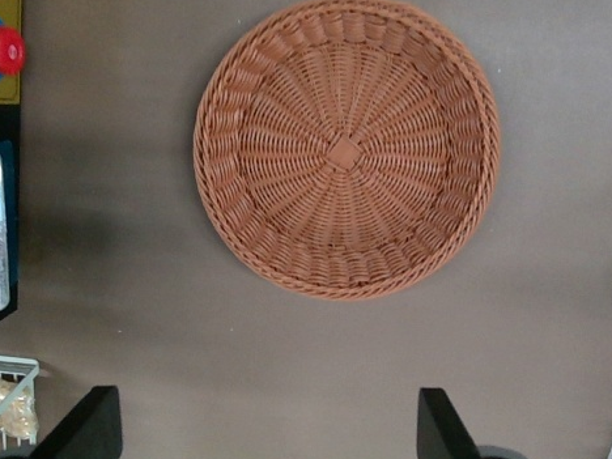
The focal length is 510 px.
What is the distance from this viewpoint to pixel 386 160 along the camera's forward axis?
1.739 ft

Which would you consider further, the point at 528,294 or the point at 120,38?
the point at 528,294

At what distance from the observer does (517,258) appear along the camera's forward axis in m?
0.572

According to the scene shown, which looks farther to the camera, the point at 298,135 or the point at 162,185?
the point at 162,185

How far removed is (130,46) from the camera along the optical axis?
52.1cm

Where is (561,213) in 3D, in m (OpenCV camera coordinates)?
(0.283, -0.017, 0.557)

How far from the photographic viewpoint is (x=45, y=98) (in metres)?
0.537

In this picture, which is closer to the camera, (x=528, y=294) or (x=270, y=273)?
(x=270, y=273)

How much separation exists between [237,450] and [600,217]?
523mm

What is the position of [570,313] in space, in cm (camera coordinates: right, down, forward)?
(31.1, 9.8, 59.0)

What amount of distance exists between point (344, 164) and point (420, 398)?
40.5cm

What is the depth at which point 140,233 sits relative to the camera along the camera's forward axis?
0.577 meters

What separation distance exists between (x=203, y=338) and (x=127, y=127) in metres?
0.259

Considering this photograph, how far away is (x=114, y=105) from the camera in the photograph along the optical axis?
53.8 centimetres

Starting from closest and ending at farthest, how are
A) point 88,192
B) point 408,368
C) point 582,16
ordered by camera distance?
point 582,16
point 88,192
point 408,368

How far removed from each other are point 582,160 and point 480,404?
316mm

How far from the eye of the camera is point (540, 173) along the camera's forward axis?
54.5 centimetres

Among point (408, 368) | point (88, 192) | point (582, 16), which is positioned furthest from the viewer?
point (408, 368)

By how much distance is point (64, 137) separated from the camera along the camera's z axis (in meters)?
0.549

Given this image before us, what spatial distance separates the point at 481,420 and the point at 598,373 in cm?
15.2

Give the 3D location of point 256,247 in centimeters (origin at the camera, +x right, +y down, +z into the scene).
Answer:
(-5.1, 1.9, 53.3)

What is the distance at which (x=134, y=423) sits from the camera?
64.9 centimetres

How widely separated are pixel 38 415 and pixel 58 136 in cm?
36.2
